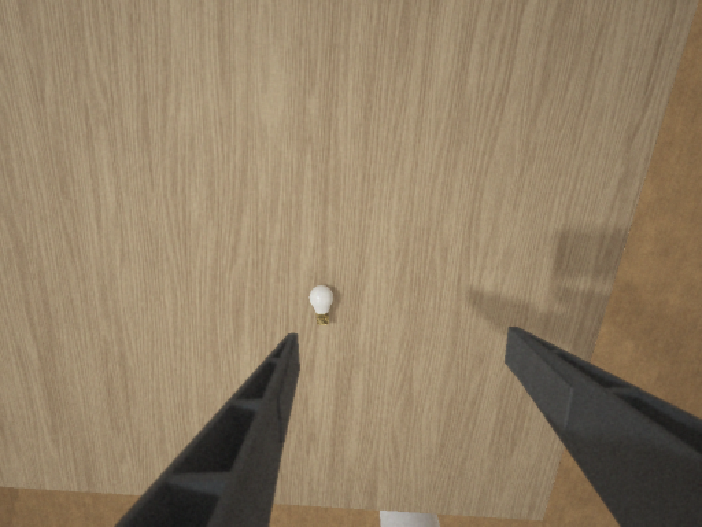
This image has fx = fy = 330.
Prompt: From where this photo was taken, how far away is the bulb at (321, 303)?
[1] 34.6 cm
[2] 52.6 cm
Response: 1

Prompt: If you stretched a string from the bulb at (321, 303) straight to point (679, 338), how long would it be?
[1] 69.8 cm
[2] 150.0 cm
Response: 2

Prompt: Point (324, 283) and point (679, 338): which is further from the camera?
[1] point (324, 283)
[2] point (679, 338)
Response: 2

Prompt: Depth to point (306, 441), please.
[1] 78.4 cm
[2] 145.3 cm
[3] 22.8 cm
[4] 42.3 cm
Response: 4

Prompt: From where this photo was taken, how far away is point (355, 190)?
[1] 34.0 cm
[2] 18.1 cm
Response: 1

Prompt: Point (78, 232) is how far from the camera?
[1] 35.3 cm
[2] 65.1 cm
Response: 1

